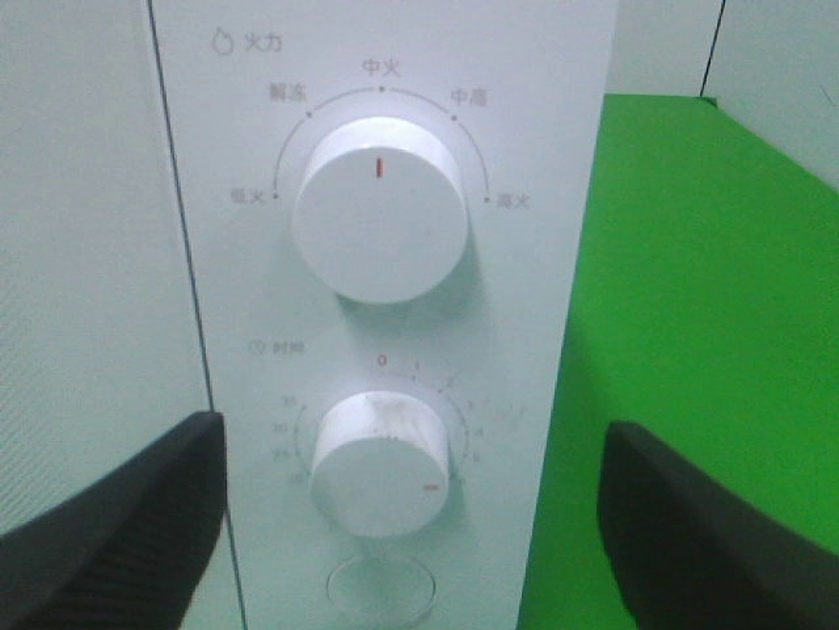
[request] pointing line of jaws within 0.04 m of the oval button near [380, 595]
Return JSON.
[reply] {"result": false}
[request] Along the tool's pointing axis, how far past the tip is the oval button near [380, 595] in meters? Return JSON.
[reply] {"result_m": 0.066}
